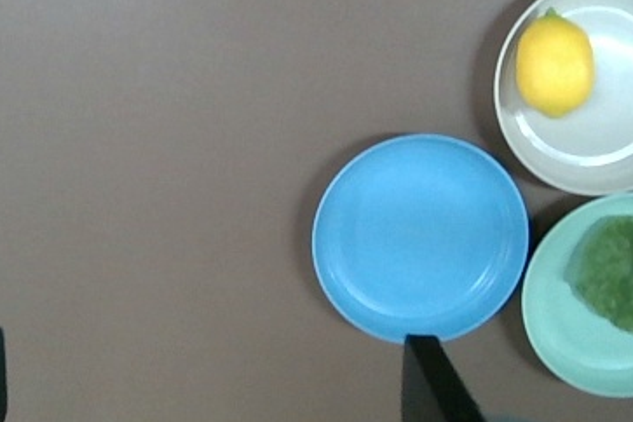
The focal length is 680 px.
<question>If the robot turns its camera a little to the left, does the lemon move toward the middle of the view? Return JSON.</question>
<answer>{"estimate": "no"}</answer>
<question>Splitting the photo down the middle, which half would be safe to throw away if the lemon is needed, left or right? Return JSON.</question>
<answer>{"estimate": "left"}</answer>
